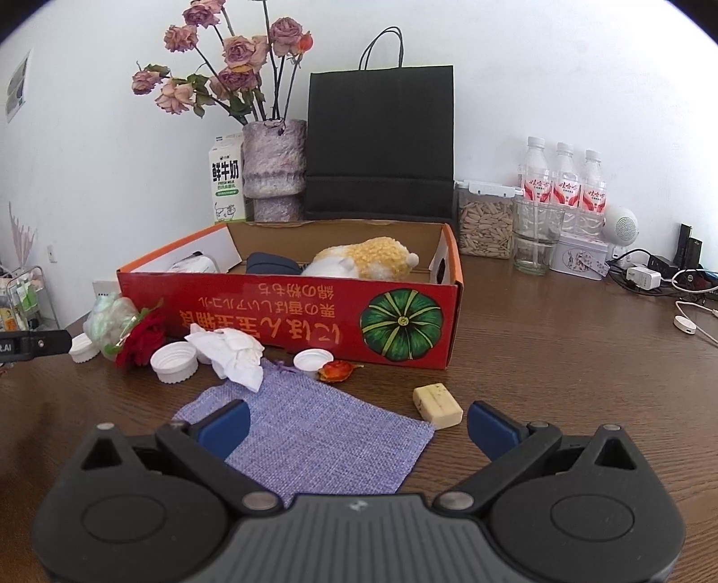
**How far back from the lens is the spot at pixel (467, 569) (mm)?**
38 millimeters

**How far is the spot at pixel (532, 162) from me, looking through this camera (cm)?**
49 centimeters

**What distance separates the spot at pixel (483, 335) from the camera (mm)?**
297 millimeters

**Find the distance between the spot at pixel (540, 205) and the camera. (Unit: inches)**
17 inches

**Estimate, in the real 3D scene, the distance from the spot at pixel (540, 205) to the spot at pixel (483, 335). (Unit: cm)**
29 centimeters

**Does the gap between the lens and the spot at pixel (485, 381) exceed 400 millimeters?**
No

